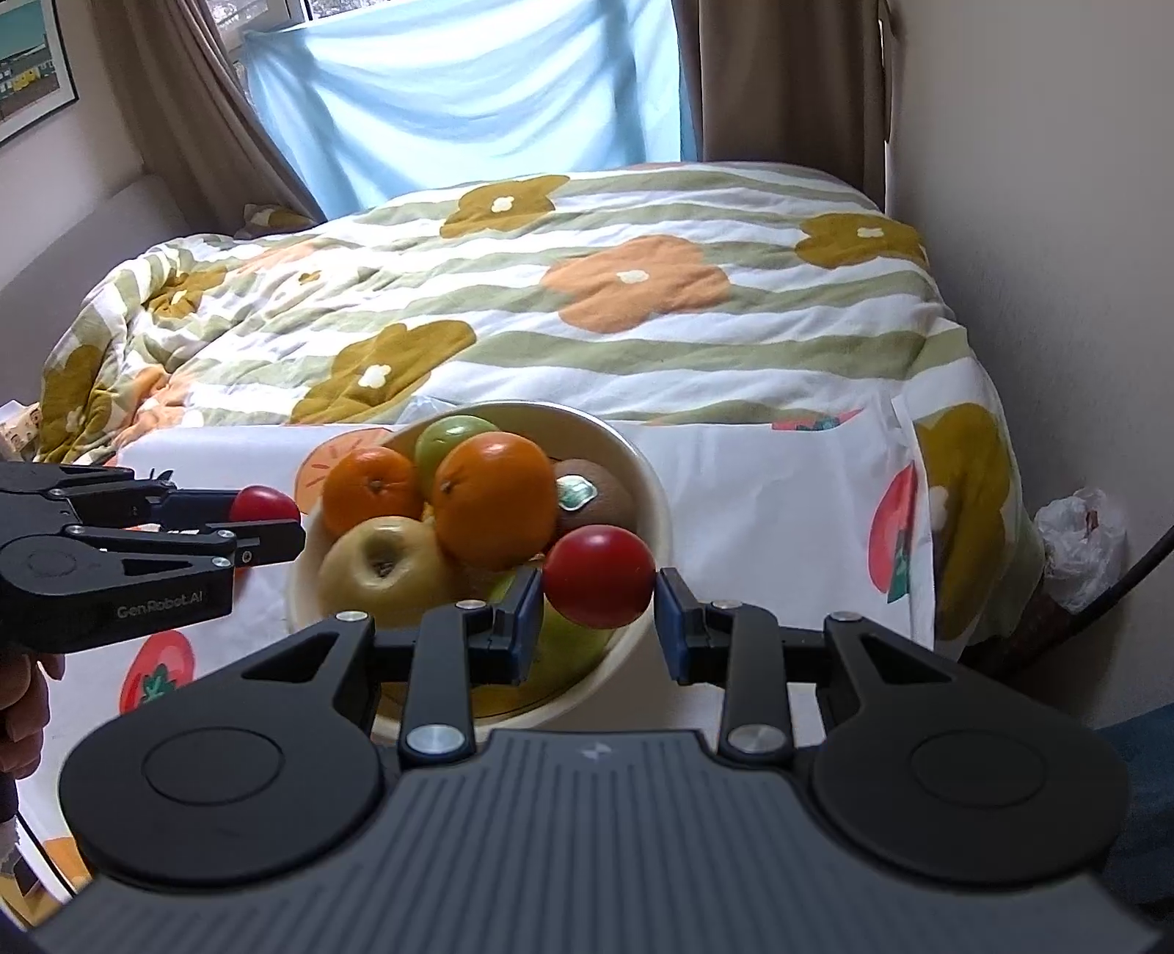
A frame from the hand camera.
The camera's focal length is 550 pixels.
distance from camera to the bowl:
12.2 inches
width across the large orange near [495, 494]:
2.1 inches
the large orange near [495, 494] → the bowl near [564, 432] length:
3.8 inches
